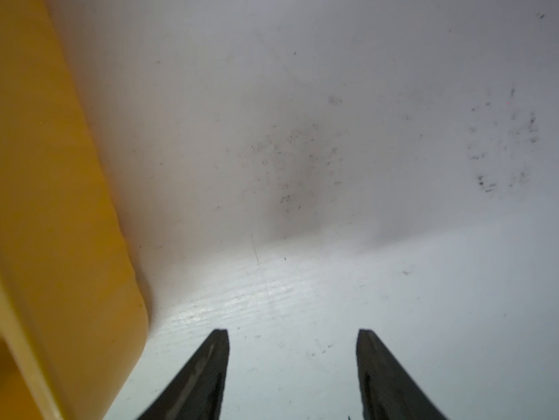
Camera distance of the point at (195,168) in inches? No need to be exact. approximately 5 inches
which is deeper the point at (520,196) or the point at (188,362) the point at (520,196)
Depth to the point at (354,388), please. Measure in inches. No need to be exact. approximately 6 inches
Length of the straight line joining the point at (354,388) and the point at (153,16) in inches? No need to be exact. approximately 9 inches
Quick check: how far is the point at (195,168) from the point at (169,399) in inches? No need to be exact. approximately 3 inches
